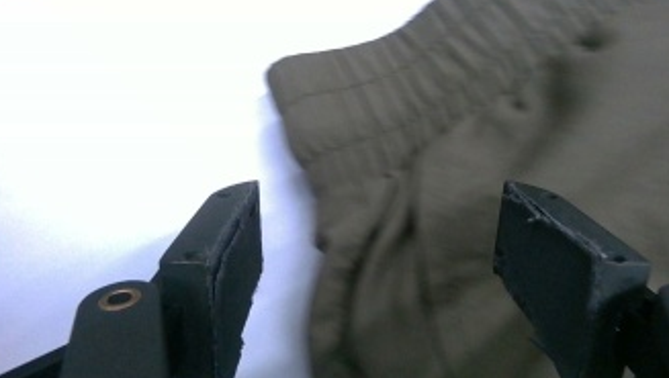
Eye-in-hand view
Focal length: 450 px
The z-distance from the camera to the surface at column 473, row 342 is 10.0 cm.
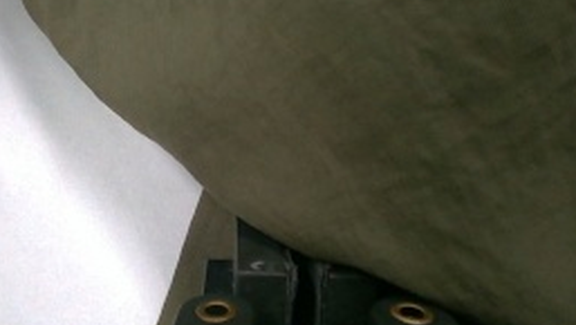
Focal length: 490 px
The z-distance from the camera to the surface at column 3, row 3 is 14.5 cm.
